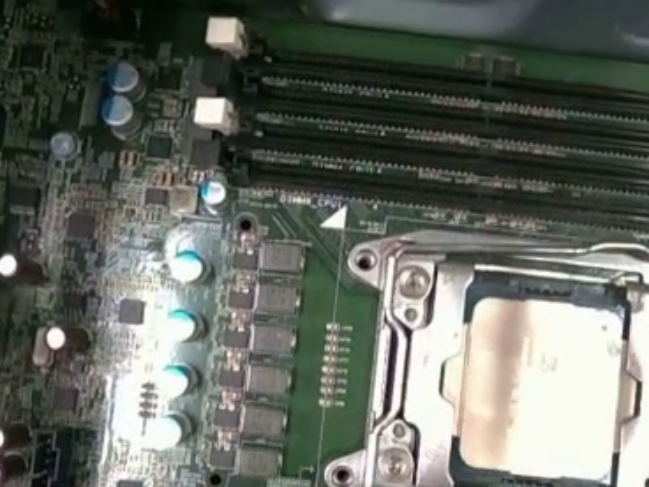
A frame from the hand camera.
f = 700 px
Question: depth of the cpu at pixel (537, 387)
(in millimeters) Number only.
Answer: 172

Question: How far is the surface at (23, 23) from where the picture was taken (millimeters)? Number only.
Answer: 198

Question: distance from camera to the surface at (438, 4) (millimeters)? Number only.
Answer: 188

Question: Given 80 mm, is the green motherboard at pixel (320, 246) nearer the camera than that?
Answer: No

